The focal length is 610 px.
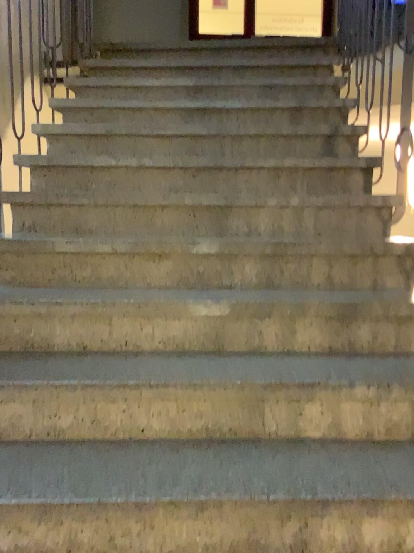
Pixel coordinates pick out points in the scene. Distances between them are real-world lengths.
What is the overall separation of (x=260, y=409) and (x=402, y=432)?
389 mm

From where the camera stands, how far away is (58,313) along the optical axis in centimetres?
187

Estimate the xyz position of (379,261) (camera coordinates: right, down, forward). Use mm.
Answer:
(610, -54, 2169)

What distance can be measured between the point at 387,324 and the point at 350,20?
2.11 m

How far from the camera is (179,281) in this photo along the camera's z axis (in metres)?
2.11

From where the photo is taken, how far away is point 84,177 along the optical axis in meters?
2.55

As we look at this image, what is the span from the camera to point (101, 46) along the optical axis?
13.7 ft

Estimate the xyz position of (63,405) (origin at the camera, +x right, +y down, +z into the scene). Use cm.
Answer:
(-38, 34, 161)

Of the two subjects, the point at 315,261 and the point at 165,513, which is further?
the point at 315,261

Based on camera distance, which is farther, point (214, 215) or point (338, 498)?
point (214, 215)

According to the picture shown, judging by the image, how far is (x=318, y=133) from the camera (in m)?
3.00

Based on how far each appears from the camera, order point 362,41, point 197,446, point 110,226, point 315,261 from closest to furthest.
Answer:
point 197,446
point 315,261
point 110,226
point 362,41

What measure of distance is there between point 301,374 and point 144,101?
2158 mm

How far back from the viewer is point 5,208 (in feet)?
8.12

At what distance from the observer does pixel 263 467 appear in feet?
4.74

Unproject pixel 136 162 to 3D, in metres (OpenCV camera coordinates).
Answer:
(-0.31, -0.50, 2.73)

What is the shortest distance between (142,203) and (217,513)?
4.56ft

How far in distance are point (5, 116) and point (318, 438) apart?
72.4 inches

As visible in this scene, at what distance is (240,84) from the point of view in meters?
3.60

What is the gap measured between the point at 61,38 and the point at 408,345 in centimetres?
267

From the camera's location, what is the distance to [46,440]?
1610 mm

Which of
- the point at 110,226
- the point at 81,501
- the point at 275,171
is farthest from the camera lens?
the point at 275,171

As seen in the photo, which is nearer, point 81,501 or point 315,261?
point 81,501
